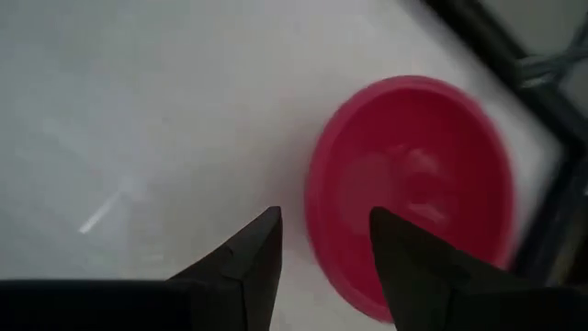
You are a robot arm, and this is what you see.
<question>the depth at pixel [289, 79], in centimeters?</question>
<answer>18.3 cm.</answer>
<question>the depth at the pink bowl located at [414, 188], in centimeters?</question>
<answer>18.4 cm.</answer>
<question>the depth at pixel [222, 211], in centimeters?</question>
<answer>17.0 cm.</answer>
<question>the depth at pixel [22, 19], in centimeters?</question>
<answer>14.3 cm.</answer>
<question>the depth at pixel [207, 199], in centimeters?</question>
<answer>16.7 cm.</answer>
<question>the depth at pixel [460, 264], in centimeters?</question>
<answer>6.4 cm.</answer>
